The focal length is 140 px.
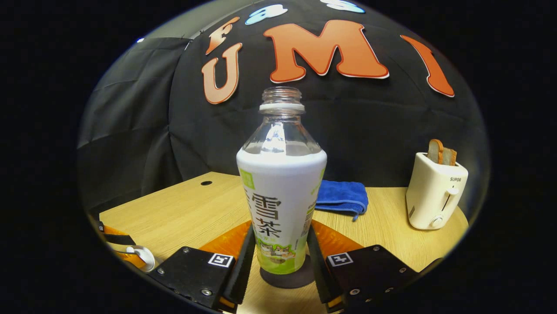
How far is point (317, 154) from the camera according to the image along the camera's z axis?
2.98 inches

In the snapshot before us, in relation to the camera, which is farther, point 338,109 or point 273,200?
point 338,109

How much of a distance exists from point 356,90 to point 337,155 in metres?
0.22

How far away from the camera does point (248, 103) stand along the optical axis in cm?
44.0

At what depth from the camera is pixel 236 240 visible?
0.10m

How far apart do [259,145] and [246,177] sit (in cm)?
2.1

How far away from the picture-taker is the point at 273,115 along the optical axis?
0.08 m

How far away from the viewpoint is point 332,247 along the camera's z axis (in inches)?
3.20

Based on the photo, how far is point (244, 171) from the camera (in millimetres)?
74

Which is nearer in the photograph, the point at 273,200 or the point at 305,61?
the point at 273,200

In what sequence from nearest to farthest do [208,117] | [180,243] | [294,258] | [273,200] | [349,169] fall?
[273,200] → [294,258] → [180,243] → [349,169] → [208,117]

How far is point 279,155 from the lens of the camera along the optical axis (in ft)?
0.23

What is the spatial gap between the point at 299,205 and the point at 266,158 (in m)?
0.04

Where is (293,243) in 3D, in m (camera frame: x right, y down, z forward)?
(0.012, 0.076, 0.095)

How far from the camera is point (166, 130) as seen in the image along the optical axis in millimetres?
628

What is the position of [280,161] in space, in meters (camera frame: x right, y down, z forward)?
(0.001, 0.000, 0.067)

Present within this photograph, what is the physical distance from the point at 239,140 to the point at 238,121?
3.31 inches
